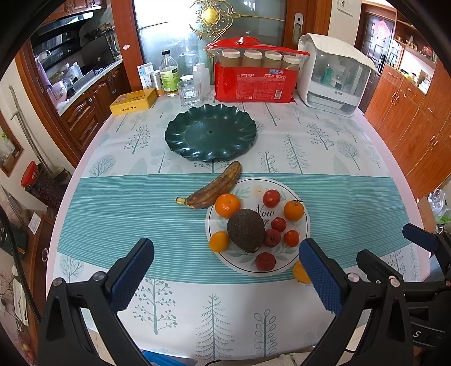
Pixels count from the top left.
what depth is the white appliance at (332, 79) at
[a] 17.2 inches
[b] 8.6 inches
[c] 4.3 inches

[a]

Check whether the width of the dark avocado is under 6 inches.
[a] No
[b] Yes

[b]

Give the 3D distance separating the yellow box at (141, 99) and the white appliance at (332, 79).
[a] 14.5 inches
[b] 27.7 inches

[b]

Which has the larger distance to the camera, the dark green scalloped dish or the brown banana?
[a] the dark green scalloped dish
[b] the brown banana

[a]

